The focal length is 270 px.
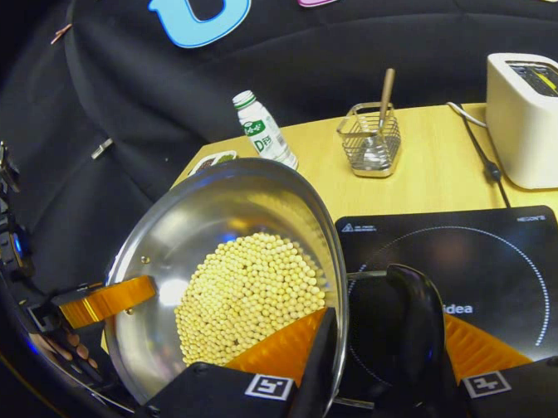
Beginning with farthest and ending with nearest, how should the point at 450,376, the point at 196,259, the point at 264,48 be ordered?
the point at 264,48 → the point at 196,259 → the point at 450,376

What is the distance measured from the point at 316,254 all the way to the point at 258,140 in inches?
13.06

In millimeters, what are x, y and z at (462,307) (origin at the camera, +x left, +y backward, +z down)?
(-154, -182, 106)

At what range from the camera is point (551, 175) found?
0.659 ft

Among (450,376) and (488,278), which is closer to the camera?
(450,376)

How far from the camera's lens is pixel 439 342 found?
0.081 meters

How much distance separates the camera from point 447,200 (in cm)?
31.9

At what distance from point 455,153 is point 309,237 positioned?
338mm

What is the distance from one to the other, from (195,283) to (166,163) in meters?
0.853

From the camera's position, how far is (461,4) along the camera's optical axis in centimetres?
32.3

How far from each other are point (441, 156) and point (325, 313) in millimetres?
386

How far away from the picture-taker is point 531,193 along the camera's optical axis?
240 millimetres

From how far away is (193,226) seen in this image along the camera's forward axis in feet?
0.925

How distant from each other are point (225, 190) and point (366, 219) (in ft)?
0.562

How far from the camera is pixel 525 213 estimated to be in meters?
0.195

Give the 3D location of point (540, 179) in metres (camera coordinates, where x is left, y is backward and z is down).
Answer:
(-0.328, -0.216, -0.041)

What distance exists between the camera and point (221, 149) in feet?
2.568

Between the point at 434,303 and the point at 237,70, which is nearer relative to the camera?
the point at 434,303

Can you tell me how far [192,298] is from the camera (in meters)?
0.266

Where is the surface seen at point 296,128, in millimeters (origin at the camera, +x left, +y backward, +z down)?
(-37, -661, -232)

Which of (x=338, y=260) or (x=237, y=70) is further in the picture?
(x=237, y=70)

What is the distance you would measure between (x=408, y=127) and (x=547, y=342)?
49.5 centimetres

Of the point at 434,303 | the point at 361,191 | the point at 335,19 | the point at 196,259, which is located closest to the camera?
the point at 434,303
